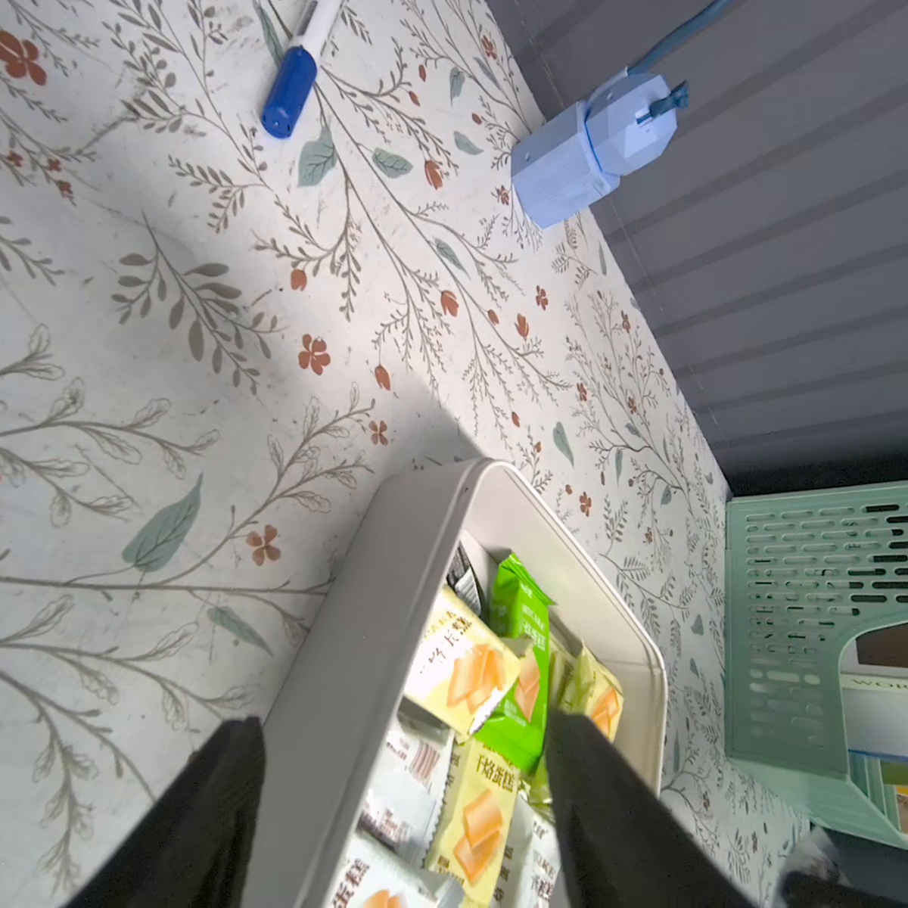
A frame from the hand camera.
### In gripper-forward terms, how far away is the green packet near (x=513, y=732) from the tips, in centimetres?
Only counting the approach direction, the green packet near (x=513, y=732) is forward of the fingertip plane by 9.3 cm.

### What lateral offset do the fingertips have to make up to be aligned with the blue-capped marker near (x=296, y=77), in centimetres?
The off-center distance of the blue-capped marker near (x=296, y=77) from the gripper centerline is 4.3 cm left.

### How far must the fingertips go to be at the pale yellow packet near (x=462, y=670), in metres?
The gap from the gripper tips to the pale yellow packet near (x=462, y=670) is around 0.122 m.

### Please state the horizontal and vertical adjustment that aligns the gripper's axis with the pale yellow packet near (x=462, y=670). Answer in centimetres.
To line the gripper up with the pale yellow packet near (x=462, y=670) in its own frame, it should move 2.7 cm right and 8.1 cm down.

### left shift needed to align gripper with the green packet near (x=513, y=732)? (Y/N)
N

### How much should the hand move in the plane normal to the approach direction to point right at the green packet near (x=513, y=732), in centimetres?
To center the green packet near (x=513, y=732) on the tool axis, the gripper moves 5.4 cm right and 12.6 cm down.

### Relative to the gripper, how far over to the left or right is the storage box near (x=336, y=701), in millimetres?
The side-to-side move that centers the gripper on the storage box near (x=336, y=701) is 20 mm left.

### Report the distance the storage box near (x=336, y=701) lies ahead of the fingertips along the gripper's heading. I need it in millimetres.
Looking down the gripper's axis, the fingertips are behind the storage box near (x=336, y=701) by 51 mm.

